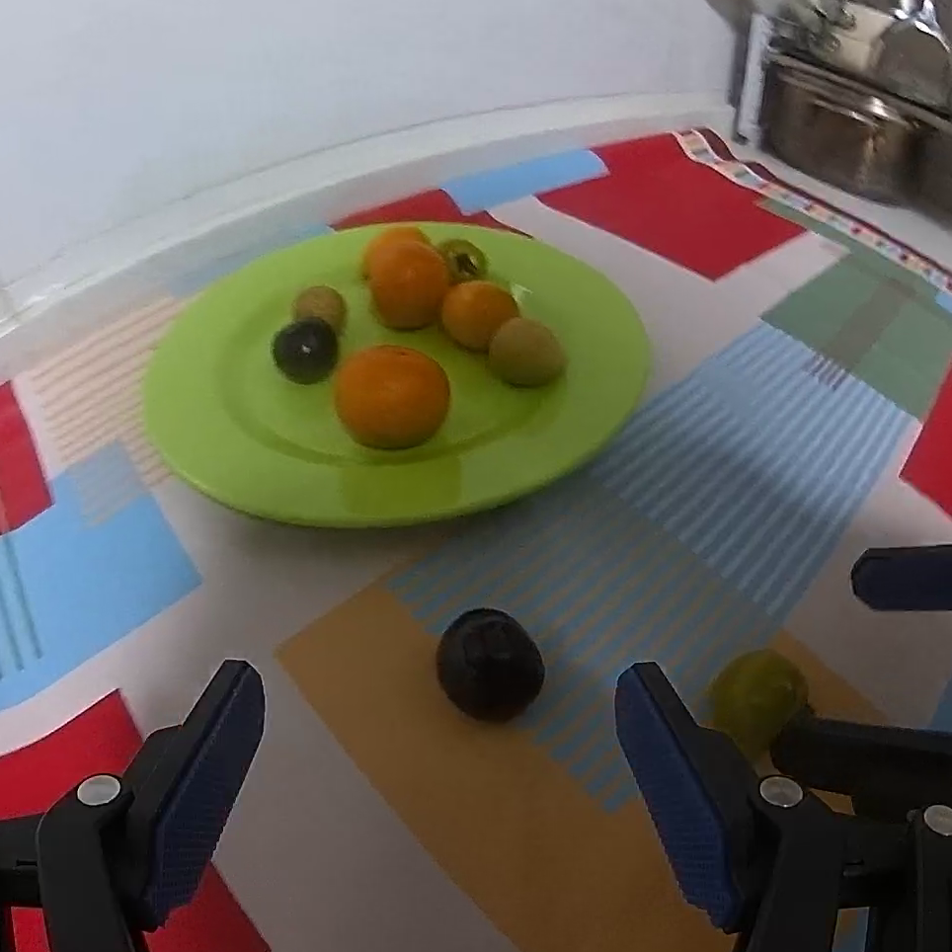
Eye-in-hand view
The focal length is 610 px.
farther item, the green plate vs the dark round fruit located at (489, 663) - the green plate
the green round fruit located at (758, 691) distance to camera - 5 in
